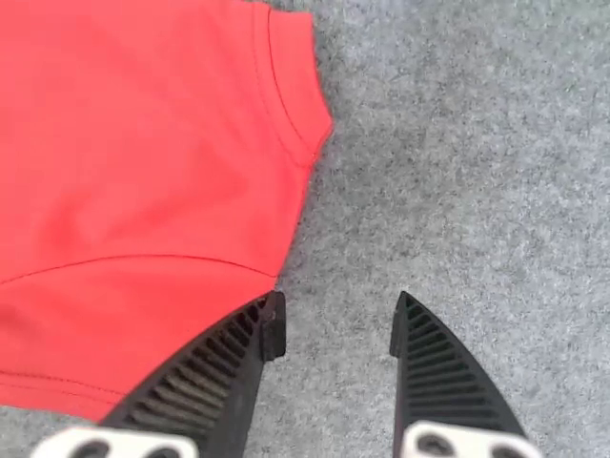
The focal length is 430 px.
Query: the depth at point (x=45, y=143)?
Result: approx. 19 cm
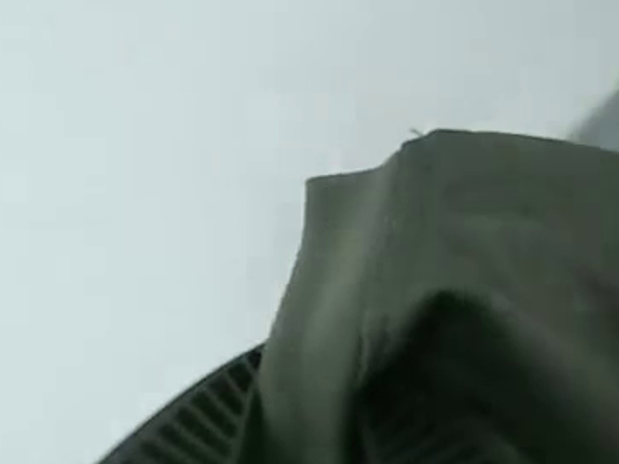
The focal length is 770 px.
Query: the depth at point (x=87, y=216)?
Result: approx. 50 cm
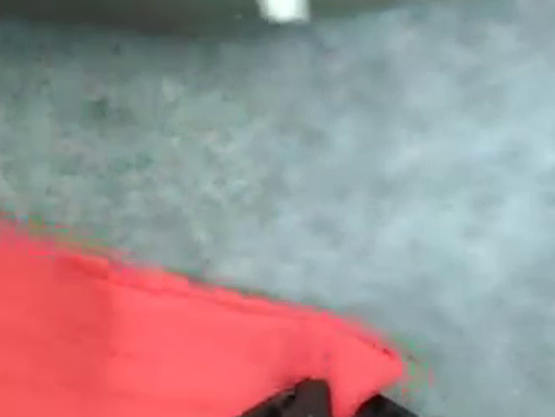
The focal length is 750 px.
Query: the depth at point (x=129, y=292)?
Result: approx. 12 cm
